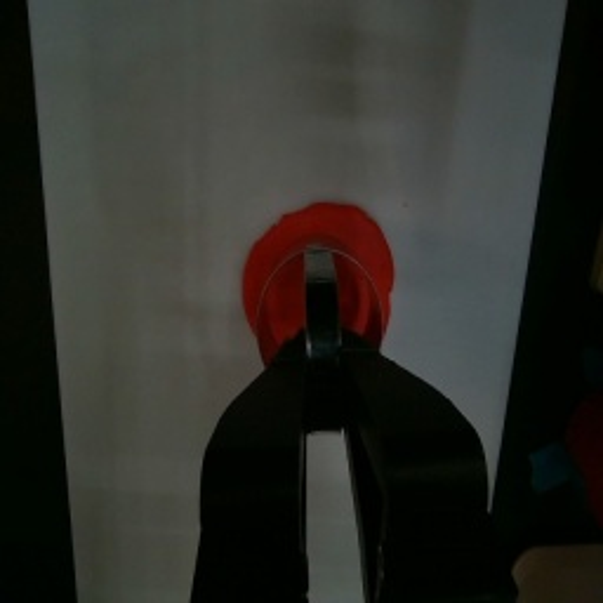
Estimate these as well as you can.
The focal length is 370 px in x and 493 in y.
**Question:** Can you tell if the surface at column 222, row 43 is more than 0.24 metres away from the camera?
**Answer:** No

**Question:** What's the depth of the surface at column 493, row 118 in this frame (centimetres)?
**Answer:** 20.3 centimetres

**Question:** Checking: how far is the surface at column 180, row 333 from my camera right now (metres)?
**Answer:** 0.215 metres

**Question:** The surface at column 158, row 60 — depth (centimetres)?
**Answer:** 19.2 centimetres

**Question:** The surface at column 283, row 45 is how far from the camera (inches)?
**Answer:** 7.6 inches

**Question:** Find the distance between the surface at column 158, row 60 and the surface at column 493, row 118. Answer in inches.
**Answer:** 7.2 inches

